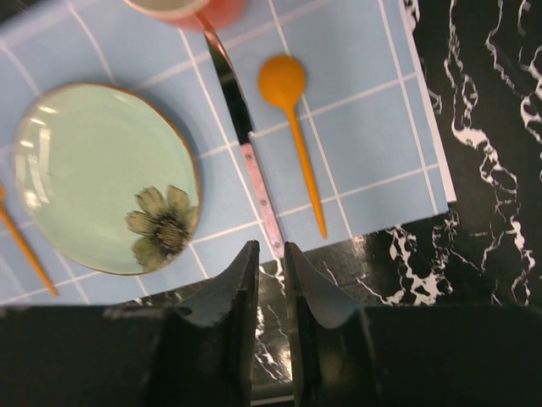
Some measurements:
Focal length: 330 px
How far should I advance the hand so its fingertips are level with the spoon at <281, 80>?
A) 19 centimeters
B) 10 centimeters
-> A
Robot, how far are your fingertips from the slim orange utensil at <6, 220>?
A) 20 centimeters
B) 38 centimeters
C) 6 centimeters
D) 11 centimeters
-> B
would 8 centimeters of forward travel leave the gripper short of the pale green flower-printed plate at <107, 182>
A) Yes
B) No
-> A
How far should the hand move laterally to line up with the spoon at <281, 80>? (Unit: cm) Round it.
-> right by 1 centimeter
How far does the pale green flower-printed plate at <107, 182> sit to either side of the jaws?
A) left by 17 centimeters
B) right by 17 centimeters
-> A
